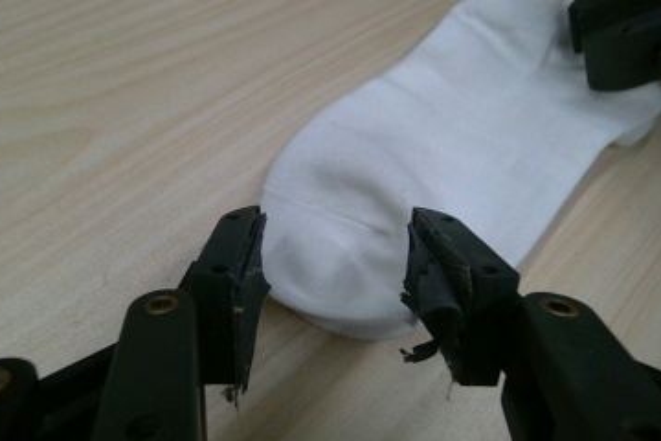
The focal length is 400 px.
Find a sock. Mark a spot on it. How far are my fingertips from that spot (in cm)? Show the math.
Where the fingertips would meet: pixel (337, 247), depth: about 11.4 cm
Sock: pixel (469, 136), depth: about 15.4 cm
Ahead = object depth - fingertip depth = 15.4 - 11.4 = 4.0 cm
Right of the fingertips: about 5.5 cm
Down from the fingertips: about -4.0 cm
Distance = sqrt(ahead^2 + right^2 + down^2) = sqrt(4.0^2 + 5.5^2 + (-4.0)^2) = 7.9 cm
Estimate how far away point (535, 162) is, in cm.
14.9
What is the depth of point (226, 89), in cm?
15.4
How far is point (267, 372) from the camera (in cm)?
10.8
